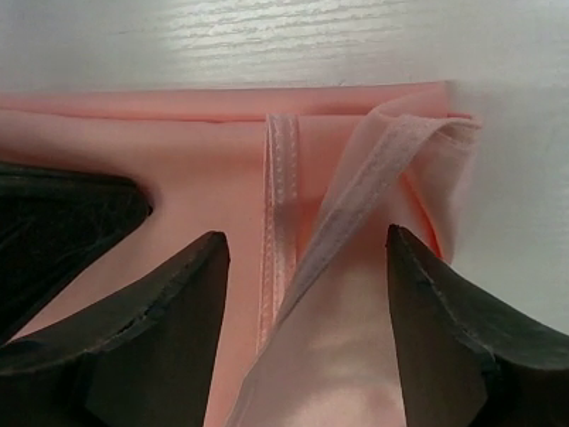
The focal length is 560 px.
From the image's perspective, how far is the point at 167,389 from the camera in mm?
94

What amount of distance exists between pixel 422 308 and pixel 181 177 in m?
0.120

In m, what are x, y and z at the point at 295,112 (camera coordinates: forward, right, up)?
(0.176, 0.003, 0.032)

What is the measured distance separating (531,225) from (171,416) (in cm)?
12.3

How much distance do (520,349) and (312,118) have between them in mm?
113

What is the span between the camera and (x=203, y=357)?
0.119m

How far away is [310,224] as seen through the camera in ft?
0.580

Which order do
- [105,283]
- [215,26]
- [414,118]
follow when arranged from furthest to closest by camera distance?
[105,283] > [215,26] > [414,118]

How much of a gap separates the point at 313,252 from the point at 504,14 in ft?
0.287

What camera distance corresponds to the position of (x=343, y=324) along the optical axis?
0.187 m

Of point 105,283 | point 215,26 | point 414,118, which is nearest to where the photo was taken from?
point 414,118

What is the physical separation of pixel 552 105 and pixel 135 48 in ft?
0.446

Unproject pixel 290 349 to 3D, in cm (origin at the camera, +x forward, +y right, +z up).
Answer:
(19.3, 0.2, -4.6)

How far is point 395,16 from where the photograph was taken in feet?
0.528

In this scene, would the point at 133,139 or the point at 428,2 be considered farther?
the point at 133,139

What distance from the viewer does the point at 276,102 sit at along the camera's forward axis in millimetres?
179

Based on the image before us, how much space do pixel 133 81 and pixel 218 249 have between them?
8.8 centimetres

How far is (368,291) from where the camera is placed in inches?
7.19

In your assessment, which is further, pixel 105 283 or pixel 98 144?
pixel 105 283

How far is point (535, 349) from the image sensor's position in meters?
0.070

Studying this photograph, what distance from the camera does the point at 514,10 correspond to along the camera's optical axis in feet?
0.493

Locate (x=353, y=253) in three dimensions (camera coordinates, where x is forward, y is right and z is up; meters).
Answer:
(0.178, 0.022, -0.013)

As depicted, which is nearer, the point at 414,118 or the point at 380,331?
the point at 414,118
